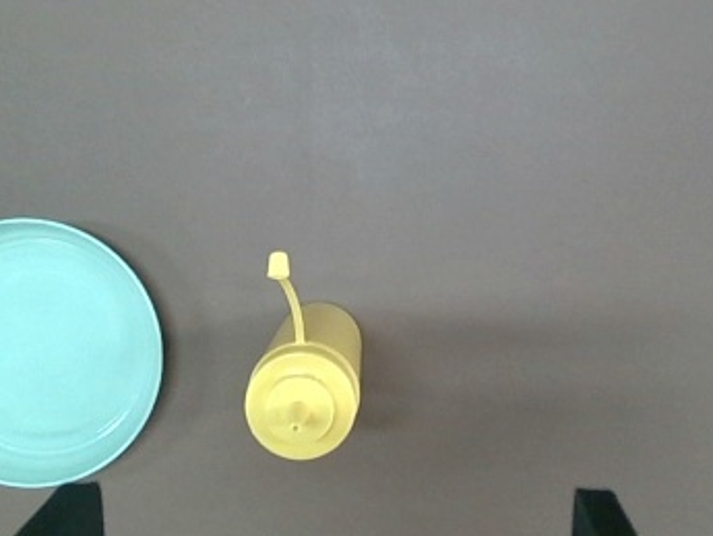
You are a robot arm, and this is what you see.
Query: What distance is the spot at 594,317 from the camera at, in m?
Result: about 0.596 meters
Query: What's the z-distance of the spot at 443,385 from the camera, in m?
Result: about 0.608 meters
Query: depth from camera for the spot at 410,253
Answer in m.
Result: about 0.599 meters
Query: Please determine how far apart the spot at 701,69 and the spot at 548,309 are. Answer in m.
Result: about 0.211 meters
